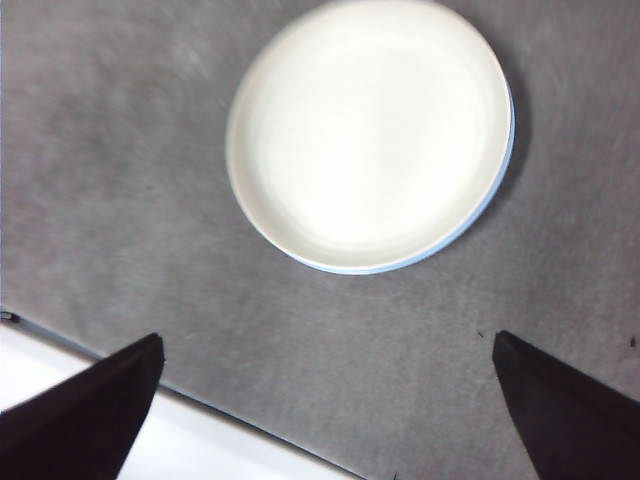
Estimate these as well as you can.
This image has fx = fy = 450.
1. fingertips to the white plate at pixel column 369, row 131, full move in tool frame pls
3.1 centimeters right, 2.4 centimeters up, 24.4 centimeters forward
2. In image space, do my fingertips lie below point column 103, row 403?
No
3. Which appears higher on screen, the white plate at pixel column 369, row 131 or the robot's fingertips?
The white plate at pixel column 369, row 131
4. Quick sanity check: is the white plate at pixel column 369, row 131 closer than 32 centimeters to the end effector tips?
Yes
